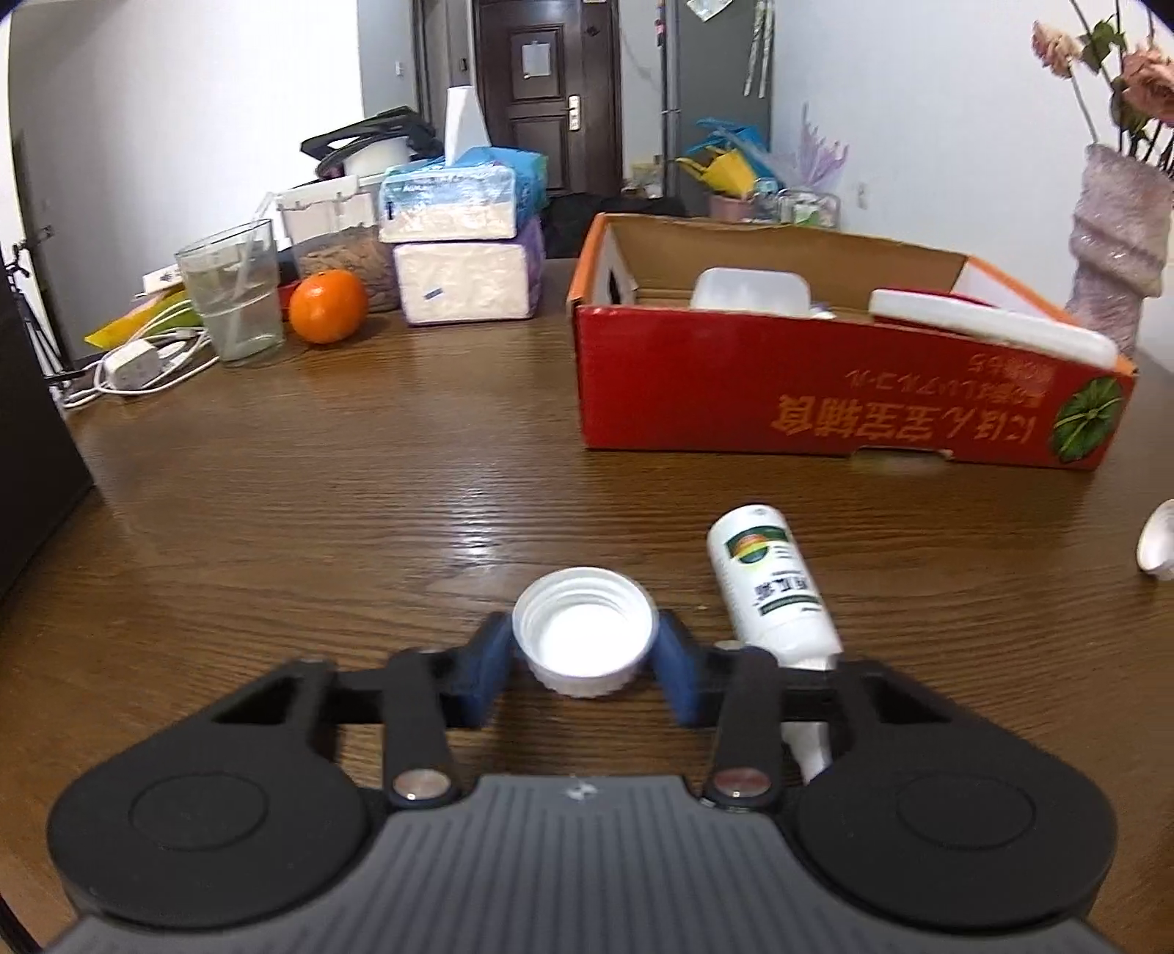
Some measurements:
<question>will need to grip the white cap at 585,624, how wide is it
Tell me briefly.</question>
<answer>Looks like 1.5 inches.</answer>
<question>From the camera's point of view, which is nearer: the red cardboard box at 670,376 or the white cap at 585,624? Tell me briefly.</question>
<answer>the white cap</answer>
